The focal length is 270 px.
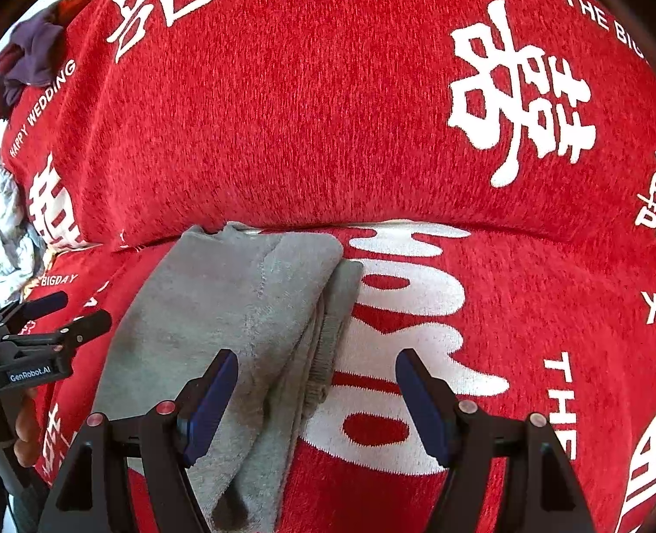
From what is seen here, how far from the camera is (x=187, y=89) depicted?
0.21m

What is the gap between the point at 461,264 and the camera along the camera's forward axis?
253 millimetres

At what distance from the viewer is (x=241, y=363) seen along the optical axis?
0.508 ft

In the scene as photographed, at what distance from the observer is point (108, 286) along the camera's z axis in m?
0.34

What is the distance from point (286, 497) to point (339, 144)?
281 millimetres

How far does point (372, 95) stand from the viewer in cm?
19.4

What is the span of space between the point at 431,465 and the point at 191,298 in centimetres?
22.6

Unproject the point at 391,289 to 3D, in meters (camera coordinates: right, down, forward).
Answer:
(0.058, 0.021, 0.241)

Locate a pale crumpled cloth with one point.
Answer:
(5, 244)

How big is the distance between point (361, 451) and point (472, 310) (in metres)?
0.15

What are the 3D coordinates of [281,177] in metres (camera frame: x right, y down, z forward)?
(-0.044, -0.087, 0.247)

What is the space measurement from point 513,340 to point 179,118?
0.39 m

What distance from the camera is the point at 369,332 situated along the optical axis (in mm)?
213

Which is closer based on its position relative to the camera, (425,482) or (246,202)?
(425,482)

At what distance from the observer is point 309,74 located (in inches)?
7.66

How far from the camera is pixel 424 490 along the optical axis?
11.8 centimetres

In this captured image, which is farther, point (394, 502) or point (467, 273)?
point (467, 273)

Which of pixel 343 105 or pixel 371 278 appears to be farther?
pixel 371 278
